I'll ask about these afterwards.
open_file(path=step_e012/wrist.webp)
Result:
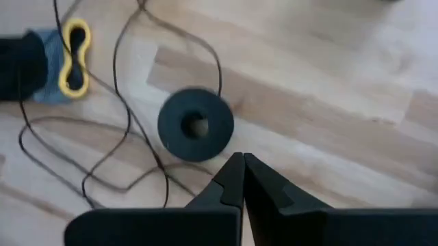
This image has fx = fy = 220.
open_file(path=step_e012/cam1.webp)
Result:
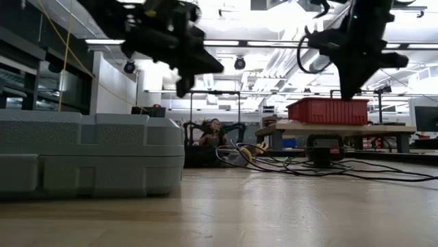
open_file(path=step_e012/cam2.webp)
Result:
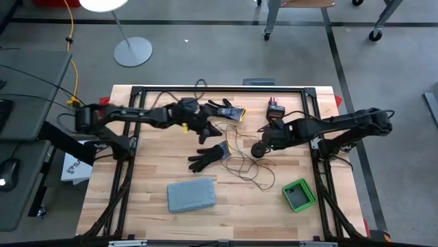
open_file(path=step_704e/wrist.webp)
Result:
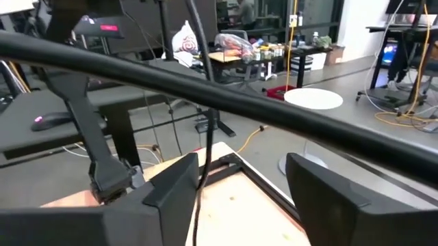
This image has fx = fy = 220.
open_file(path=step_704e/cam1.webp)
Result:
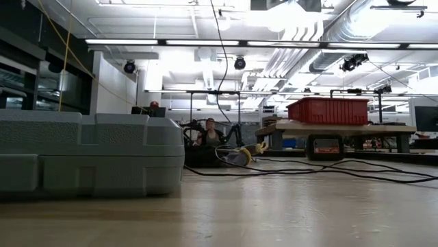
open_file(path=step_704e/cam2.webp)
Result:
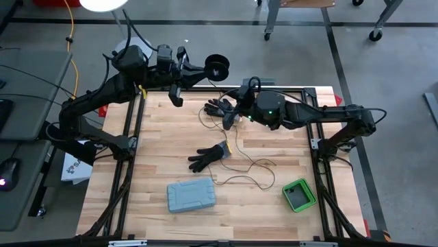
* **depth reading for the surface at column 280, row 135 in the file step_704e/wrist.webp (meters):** 2.383
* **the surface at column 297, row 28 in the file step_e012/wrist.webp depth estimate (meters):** 0.219
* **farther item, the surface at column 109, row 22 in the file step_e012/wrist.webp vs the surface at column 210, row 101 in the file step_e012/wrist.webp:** surface at column 109, row 22 in the file step_e012/wrist.webp
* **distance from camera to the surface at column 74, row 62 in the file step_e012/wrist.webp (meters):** 0.223
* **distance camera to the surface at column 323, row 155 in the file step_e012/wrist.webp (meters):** 0.221
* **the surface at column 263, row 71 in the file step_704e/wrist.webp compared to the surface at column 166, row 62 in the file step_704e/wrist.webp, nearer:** surface at column 166, row 62 in the file step_704e/wrist.webp
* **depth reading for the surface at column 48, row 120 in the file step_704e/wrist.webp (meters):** 0.730
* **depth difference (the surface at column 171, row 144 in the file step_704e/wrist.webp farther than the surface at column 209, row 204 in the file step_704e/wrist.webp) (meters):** 1.709
